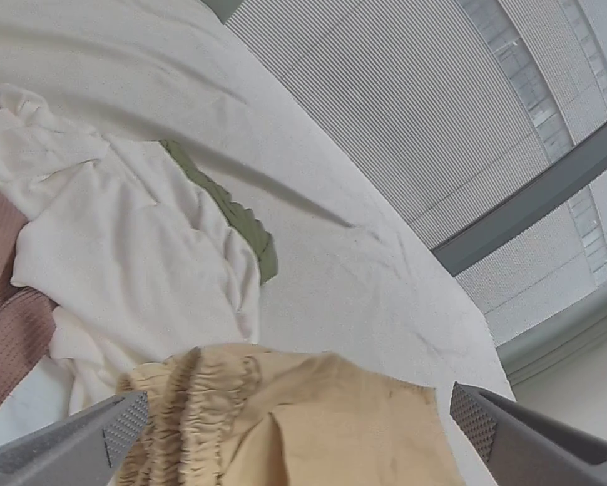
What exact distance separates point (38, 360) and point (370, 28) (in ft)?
4.212

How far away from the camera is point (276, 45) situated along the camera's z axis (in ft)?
3.492

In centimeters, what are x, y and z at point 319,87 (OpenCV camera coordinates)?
(6.3, -58.7, 114.6)

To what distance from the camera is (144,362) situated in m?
0.147

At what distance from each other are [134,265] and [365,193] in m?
0.778

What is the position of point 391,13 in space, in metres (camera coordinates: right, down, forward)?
(0.326, -0.828, 0.996)

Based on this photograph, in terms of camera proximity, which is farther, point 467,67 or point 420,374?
point 467,67

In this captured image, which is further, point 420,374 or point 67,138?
point 420,374

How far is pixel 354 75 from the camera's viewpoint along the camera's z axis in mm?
1118

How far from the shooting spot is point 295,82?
1.135m

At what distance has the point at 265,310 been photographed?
1.017ft

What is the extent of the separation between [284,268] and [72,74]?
0.311m

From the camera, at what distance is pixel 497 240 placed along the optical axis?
1.288 m

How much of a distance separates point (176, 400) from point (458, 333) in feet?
3.004

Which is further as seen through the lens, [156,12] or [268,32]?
[268,32]

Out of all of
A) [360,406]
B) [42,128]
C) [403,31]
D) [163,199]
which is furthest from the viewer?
[403,31]

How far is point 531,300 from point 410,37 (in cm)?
158.4

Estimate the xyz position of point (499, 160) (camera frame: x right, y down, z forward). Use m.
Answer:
(0.866, -0.357, 1.279)

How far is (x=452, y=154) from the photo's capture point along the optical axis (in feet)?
4.243

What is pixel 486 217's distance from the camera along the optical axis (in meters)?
1.360

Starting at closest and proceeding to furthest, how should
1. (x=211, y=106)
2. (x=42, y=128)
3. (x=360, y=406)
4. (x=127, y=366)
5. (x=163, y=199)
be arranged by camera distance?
(x=127, y=366)
(x=42, y=128)
(x=163, y=199)
(x=360, y=406)
(x=211, y=106)

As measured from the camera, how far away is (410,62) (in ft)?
3.564

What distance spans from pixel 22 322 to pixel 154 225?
0.330 feet
